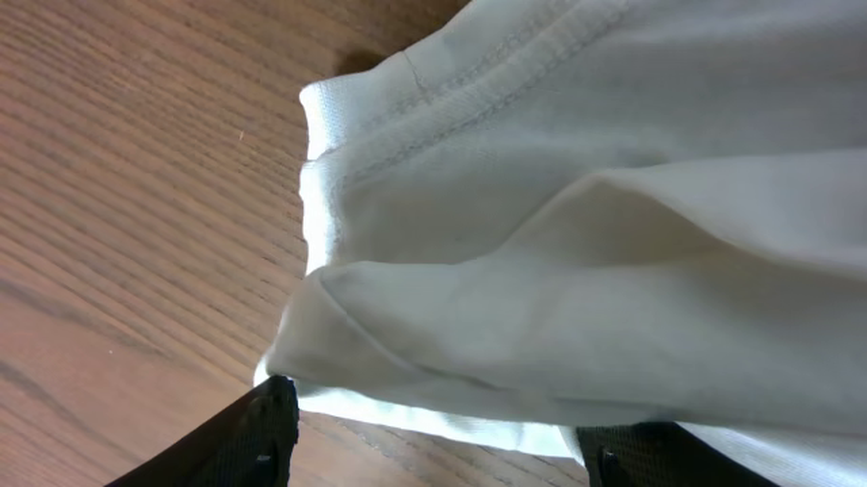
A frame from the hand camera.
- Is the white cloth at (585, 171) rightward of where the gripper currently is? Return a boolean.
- True
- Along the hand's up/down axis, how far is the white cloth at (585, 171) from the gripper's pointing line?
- Up 5.0 cm
